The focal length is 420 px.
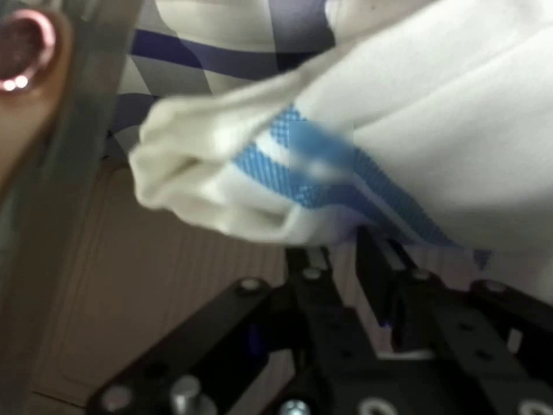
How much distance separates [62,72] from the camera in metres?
0.074

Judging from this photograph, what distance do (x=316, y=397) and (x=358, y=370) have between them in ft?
0.034

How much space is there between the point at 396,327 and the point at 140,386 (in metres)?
0.081

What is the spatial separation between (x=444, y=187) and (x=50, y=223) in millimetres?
110

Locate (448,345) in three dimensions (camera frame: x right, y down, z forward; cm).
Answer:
(3.7, 3.0, 9.3)

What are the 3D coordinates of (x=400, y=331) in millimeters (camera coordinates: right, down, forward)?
(37, 38, 129)

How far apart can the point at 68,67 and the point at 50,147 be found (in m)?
0.015

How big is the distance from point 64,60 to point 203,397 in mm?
69

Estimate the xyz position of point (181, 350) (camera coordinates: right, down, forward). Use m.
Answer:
(-0.021, 0.032, 0.093)

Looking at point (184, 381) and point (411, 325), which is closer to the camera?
point (184, 381)

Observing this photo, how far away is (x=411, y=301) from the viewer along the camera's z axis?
0.389 ft

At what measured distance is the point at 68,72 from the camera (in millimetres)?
75

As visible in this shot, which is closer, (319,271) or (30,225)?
(30,225)

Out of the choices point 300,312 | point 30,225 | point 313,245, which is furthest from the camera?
point 313,245

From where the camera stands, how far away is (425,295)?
120 millimetres

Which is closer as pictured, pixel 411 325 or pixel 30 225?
pixel 30 225

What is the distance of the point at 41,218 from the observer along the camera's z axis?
0.074 metres

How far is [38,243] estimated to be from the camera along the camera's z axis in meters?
0.075

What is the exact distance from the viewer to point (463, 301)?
0.403 feet

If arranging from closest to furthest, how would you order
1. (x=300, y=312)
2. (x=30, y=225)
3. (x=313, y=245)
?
(x=30, y=225) → (x=300, y=312) → (x=313, y=245)

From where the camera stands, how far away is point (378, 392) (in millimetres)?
76

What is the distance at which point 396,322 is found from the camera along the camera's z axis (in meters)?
0.133

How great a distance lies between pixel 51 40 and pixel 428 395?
99 millimetres
